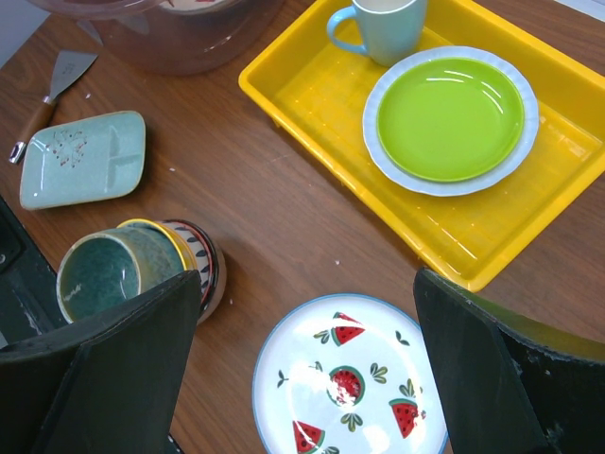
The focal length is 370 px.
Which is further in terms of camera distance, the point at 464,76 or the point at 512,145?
the point at 464,76

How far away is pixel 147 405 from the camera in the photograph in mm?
100

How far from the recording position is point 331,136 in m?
0.475

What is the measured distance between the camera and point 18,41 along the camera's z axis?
0.689 metres

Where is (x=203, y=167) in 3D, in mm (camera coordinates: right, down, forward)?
(-148, -90, 517)

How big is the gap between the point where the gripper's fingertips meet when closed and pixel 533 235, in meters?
0.277

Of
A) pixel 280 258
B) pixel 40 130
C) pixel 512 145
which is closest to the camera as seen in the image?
pixel 512 145

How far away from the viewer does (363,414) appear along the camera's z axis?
38.4cm

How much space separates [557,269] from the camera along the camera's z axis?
0.379m

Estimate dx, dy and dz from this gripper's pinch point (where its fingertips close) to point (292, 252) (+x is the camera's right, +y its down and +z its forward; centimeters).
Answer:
(-2.0, 0.6, 30.5)

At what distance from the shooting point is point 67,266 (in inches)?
13.38

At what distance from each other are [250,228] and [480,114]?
299mm

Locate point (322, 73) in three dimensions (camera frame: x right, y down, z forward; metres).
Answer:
(0.017, -0.216, 0.502)

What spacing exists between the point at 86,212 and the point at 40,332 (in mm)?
179

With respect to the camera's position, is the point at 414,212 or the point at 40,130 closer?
the point at 414,212

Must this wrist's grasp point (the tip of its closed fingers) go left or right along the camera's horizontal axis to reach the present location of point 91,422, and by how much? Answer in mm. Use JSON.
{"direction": "left", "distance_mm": 43}

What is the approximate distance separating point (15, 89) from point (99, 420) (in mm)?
815

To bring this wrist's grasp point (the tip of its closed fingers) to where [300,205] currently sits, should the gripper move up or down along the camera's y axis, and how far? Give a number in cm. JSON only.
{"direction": "up", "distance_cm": 5.2}

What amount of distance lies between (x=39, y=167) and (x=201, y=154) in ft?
0.901

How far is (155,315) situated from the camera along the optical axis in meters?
0.105

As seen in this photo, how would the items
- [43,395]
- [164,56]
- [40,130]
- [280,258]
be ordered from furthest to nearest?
[40,130]
[164,56]
[280,258]
[43,395]

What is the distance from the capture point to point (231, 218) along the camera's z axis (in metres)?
0.487

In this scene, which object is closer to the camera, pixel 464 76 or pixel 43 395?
pixel 43 395

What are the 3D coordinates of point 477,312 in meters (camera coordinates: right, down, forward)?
(0.043, 0.021, 0.095)

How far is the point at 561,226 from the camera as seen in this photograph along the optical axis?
387 millimetres

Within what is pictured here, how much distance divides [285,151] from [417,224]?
7.71 inches
